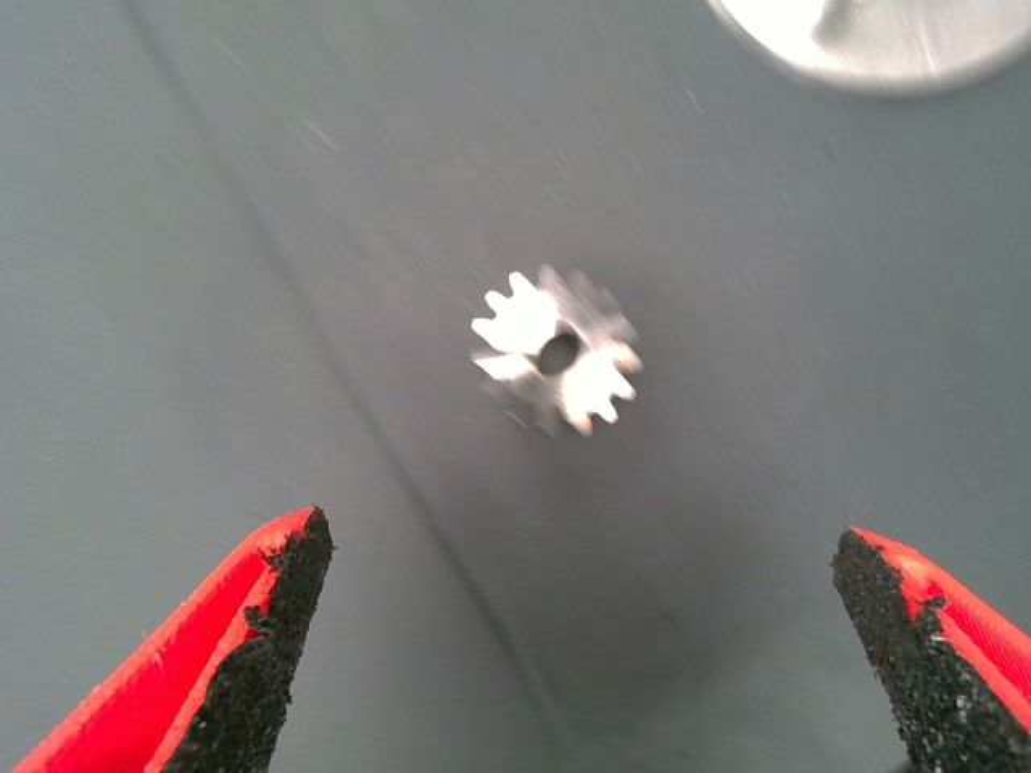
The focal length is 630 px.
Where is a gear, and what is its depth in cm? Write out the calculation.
Position in the image: (559, 337)
Opposite edges: (488, 292), (628, 400)
Span in pixels = sqrt((628 - 488)**2 + (400 - 292)**2) = 177 px
Actual span ~ 5.3 cm
Depth = focal length * actual span / span in pixels = 630 * 5.3 / 177 = 18.9 cm
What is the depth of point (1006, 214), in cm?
19.0
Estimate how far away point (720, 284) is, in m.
0.188
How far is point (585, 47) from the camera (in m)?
0.181
